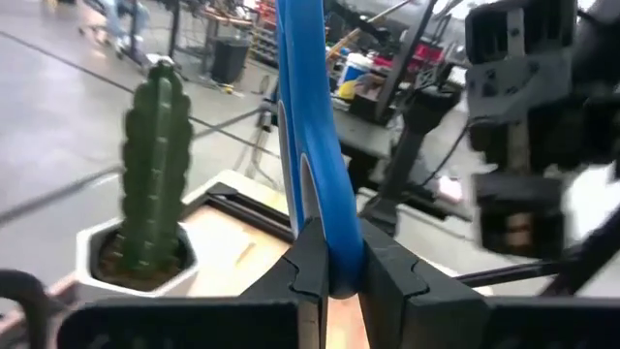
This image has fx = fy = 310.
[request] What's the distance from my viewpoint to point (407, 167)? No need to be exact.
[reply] 62cm
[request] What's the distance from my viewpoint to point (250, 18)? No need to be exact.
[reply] 478cm
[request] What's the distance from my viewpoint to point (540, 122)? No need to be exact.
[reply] 22cm
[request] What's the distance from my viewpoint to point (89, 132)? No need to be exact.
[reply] 235cm
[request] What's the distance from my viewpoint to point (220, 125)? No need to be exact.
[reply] 325cm
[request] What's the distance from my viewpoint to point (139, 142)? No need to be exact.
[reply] 30cm
